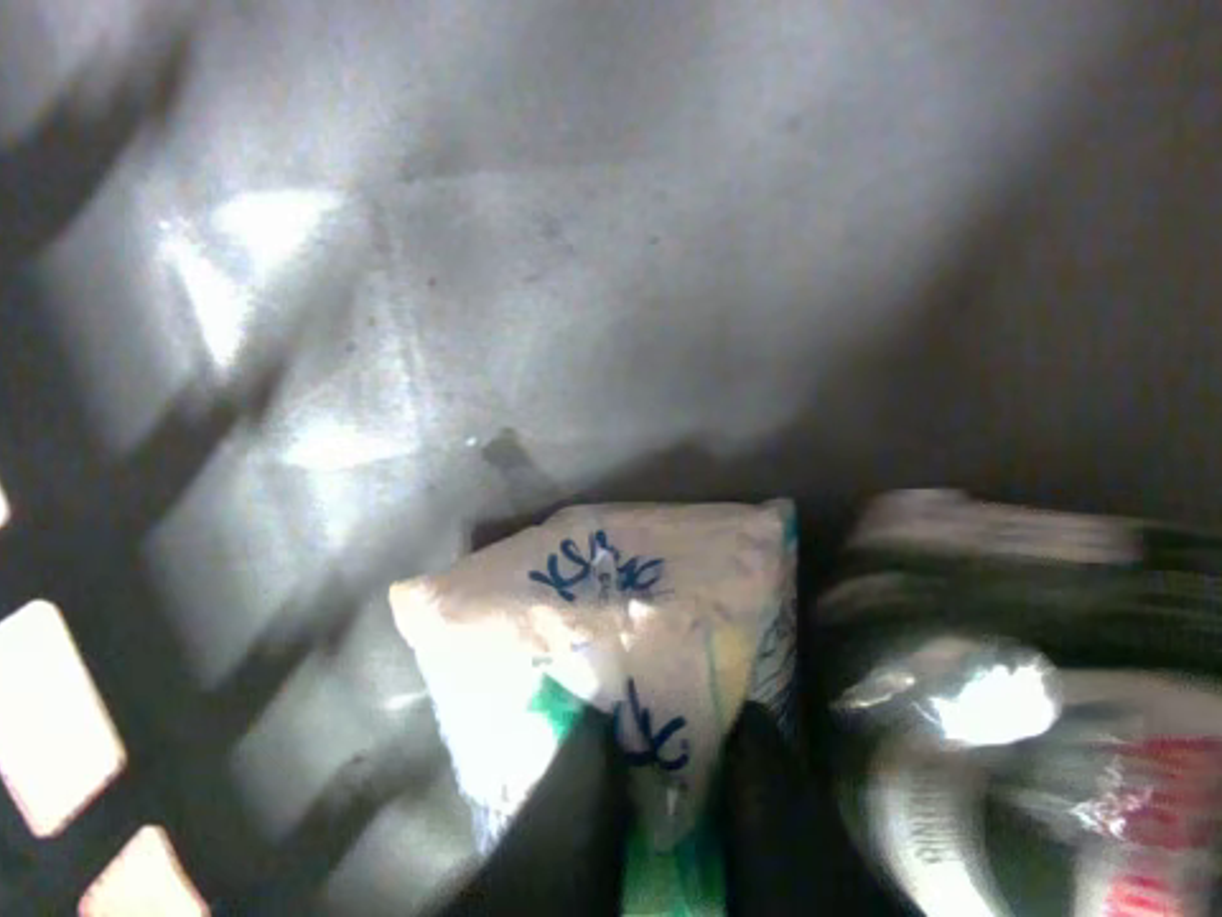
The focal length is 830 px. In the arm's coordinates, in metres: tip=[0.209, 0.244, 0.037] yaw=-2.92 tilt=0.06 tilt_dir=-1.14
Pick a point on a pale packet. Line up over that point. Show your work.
Pale packet: at (602, 612)
Going straight down, the gripper lands at: (651, 753)
Error right in the picture ≈ -0.005 m
Error up in the picture ≈ 0.020 m
Picture right, in the arm's axes = (cos(yaw), sin(yaw)) = (cos(-2.92), sin(-2.92)) = (-0.976, -0.220)
Picture up, in the arm's axes = (-sin(yaw), cos(yaw)) = (0.220, -0.976)
Move = error right × picture right + error up × picture up = -0.005 × (-0.976, -0.220) + 0.020 × (0.220, -0.976) = (0.009, -0.018) m
New position = tip + move = (0.209, 0.244) + (0.009, -0.018) = (0.218, 0.226) m
Length of the move = √(0.009² + (-0.018)²) = 0.02012 m
Lined up already (within 0.02 m)? 0.02012 ≥ 0.02, so no
